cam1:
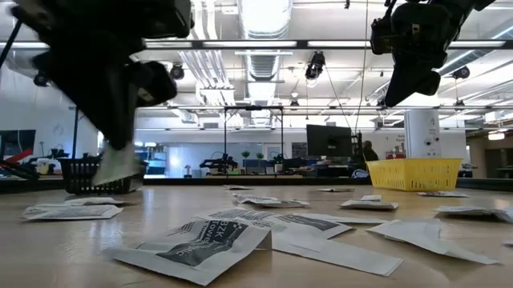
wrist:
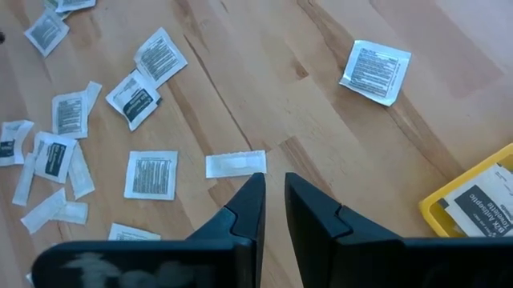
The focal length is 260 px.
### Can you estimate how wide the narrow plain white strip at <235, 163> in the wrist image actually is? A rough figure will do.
2 cm

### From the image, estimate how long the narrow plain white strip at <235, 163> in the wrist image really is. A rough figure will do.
6 cm

